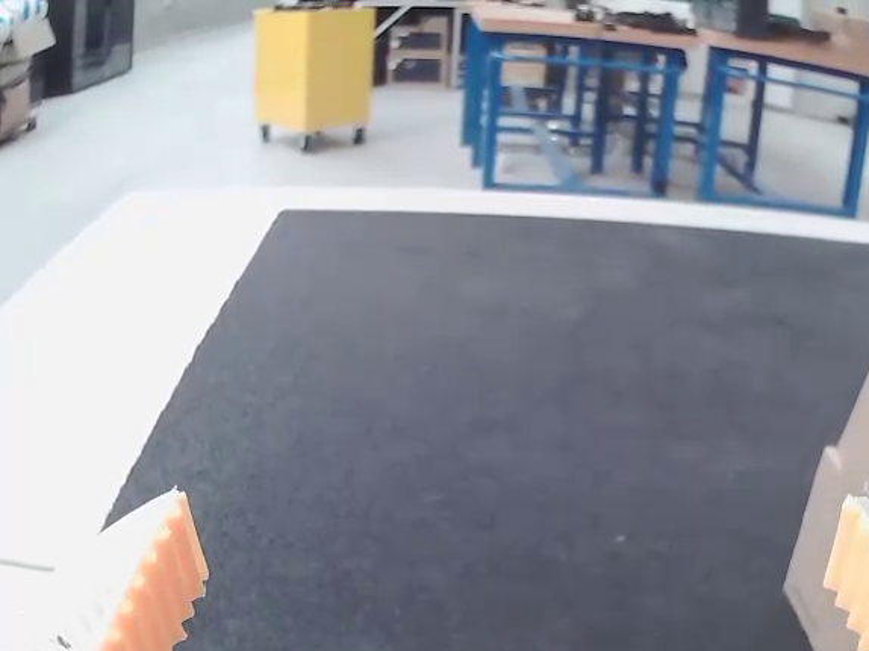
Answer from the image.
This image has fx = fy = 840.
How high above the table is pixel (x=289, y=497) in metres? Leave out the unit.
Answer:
0.000
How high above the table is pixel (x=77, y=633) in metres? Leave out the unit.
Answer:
0.199
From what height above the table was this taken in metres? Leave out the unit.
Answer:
0.272
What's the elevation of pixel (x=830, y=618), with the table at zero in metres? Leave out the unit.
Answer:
0.024
